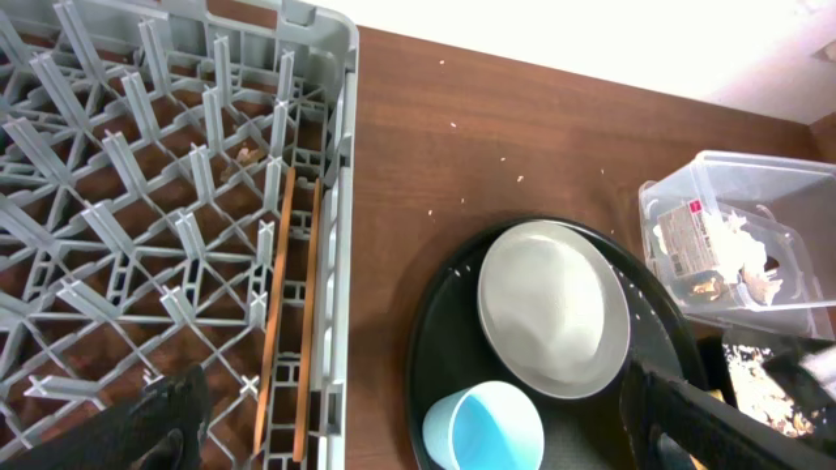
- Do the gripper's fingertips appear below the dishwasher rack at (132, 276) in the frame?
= yes
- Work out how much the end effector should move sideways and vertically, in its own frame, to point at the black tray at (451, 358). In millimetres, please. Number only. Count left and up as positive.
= -31, -211
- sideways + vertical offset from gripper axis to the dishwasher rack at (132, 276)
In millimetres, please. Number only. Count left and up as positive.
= 223, -100
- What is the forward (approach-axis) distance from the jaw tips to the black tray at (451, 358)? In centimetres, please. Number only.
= 24.1
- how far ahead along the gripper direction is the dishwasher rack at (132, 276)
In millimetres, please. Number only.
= 209
